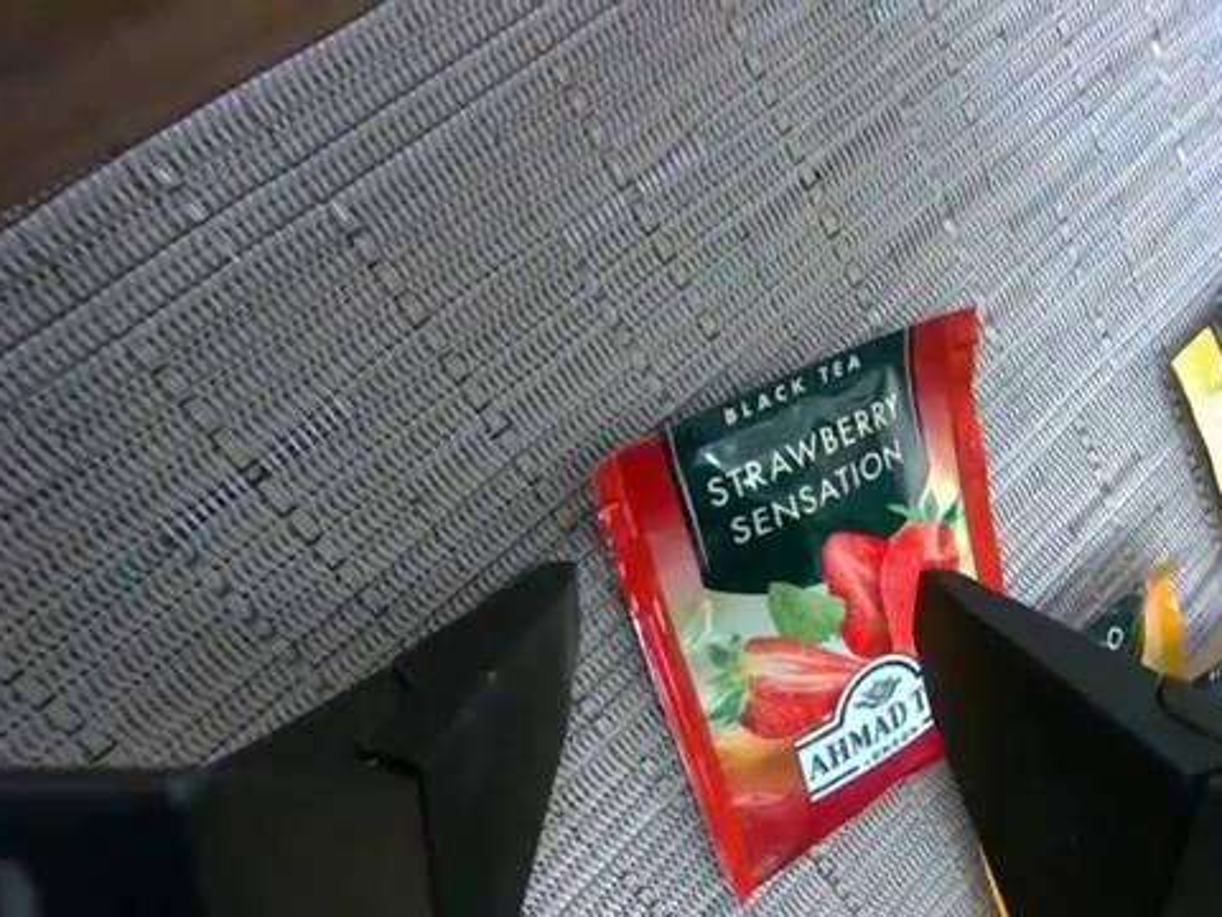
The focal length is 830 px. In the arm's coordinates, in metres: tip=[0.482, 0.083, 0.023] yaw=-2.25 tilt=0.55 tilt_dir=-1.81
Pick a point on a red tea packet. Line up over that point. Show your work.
Red tea packet: at (808, 599)
Going straight down, the gripper lands at: (729, 594)
Error right in the image ~ 0.013 m
Error up in the image ~ -0.004 m
Image right, in the arm's axes = (cos(yaw), sin(yaw)) = (cos(-2.25), sin(-2.25)) = (-0.628, -0.778)
Image up, in the arm's axes = (-sin(yaw), cos(yaw)) = (0.778, -0.628)
Move = error right * image right + error up * image up = 0.013 * (-0.628, -0.778) + (-0.004) * (0.778, -0.628) = (-0.011, -0.008) m
Goal = tip + move = (0.482, 0.083) + (-0.011, -0.008) = (0.471, 0.075) m
Length of the move = sqrt((-0.011)**2 + (-0.008)**2) = 0.014 m
Lined up already (within 0.02 m)? 0.014 < 0.02, so yes
